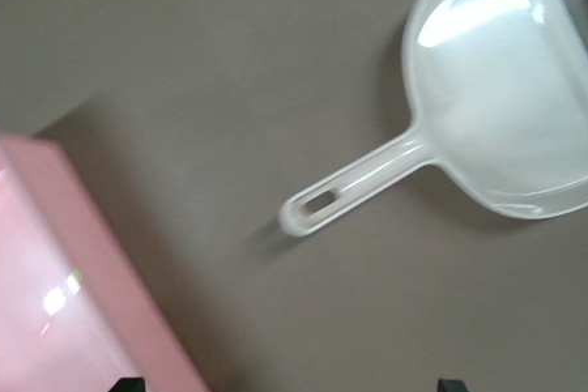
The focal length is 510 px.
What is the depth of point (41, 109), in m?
0.47
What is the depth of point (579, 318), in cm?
46.7
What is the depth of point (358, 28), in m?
0.45
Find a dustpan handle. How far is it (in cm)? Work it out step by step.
Pixel: (314, 207)
Edge pixels: (283, 225), (423, 145)
Size in pixels = √((423 - 283)² + (225 - 145)²) = 161 px
Actual size ≈ 14.5 cm
Depth = focal length × actual size / size in pixels = 510 × 14.5 / 161 = 45.9 cm
